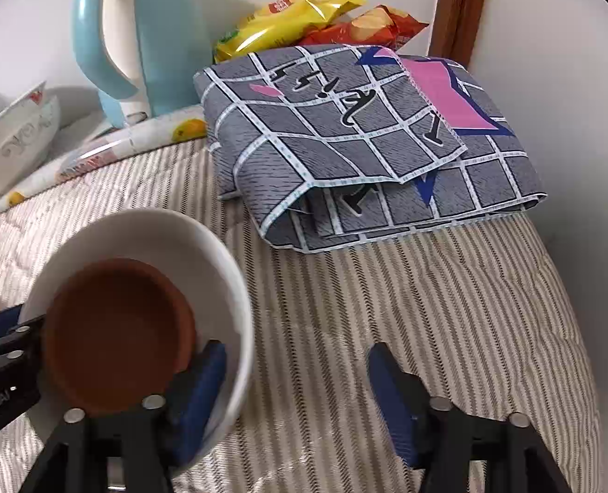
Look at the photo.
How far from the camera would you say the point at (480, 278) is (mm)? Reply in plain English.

The distance from the camera to the point at (480, 278) comes out to 169 millimetres.

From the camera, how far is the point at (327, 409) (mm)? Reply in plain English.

The z-distance from the camera to the point at (327, 409) is 125 millimetres.

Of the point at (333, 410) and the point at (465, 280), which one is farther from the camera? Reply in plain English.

Between the point at (465, 280) and the point at (333, 410), the greater distance from the camera belongs to the point at (465, 280).

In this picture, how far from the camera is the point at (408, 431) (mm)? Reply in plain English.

The z-distance from the camera to the point at (408, 431) is 64 millimetres.

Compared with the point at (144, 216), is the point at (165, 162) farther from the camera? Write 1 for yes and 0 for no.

1

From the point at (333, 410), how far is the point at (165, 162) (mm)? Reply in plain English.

Taking depth into account, the point at (333, 410) and the point at (165, 162) are 236 millimetres apart.

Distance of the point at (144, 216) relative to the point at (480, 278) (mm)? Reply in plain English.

The point at (144, 216) lies at a distance from the point at (480, 278) of about 204 millimetres.

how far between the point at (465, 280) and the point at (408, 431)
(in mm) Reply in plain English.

Straight-line distance, the point at (465, 280) to the point at (408, 431): 133 millimetres.

